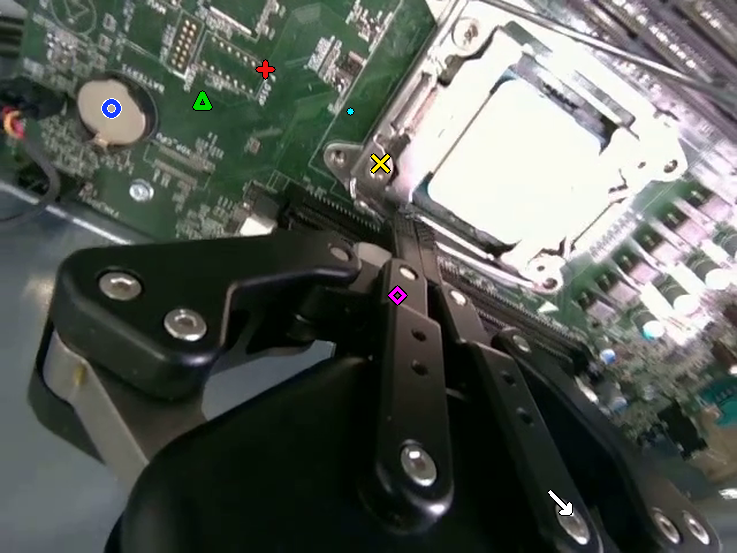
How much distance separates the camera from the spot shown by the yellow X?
Roughly 0.144 metres.

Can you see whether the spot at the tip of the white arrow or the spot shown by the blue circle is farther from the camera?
The spot shown by the blue circle is more distant.

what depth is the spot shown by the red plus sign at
Approximately 0.135 metres.

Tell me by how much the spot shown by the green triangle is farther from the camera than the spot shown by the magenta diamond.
The spot shown by the green triangle is farther by 0.034 metres.

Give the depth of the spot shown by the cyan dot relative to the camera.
Close to 0.142 metres.

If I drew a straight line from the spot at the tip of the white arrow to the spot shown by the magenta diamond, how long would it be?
roughly 0.055 metres

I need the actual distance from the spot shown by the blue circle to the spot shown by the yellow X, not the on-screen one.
I get 0.083 metres.

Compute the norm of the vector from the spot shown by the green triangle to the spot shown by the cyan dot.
0.046 metres or so.

